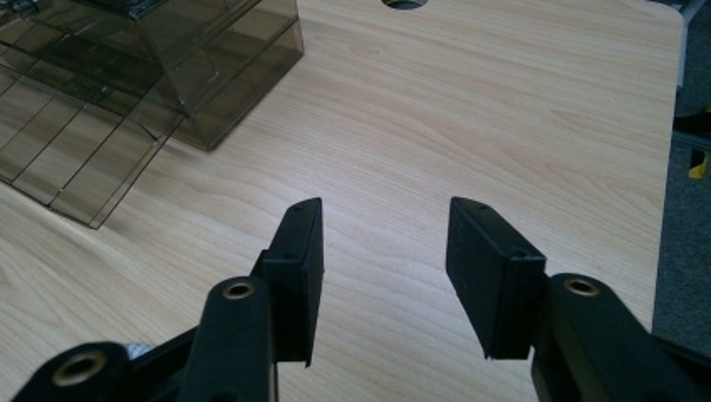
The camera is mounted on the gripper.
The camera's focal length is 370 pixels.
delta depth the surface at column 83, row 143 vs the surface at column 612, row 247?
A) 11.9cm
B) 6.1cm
B) 6.1cm
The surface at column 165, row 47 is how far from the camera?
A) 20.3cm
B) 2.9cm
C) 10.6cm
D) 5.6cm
A) 20.3cm
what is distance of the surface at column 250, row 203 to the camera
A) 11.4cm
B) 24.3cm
B) 24.3cm
